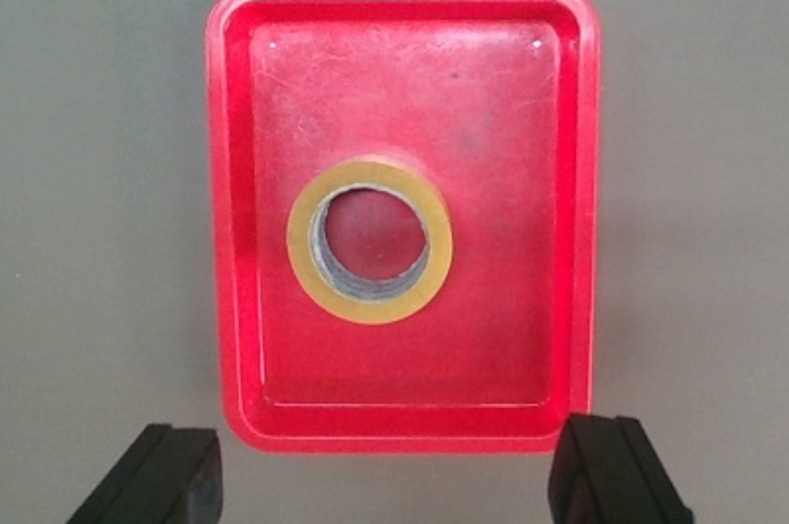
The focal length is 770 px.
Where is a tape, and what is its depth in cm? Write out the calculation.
Position in the image: (354, 298)
Edges: (286, 241), (452, 241)
Apparent span = 452 - 286 = 166 px
True span: about 11.1 cm
Distance from the camera = focal length * true span / apparent span = 770 * 11.1 / 166 = 51.5 cm
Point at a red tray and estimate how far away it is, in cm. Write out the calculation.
Position in the image: (446, 87)
Edges: (214, 217), (594, 217)
Apparent span = 594 - 214 = 380 px
True span: about 26.5 cm
Distance from the camera = focal length * true span / apparent span = 770 * 26.5 / 380 = 53.7 cm
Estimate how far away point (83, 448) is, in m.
0.59
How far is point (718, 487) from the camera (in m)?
0.59
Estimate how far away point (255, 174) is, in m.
0.55
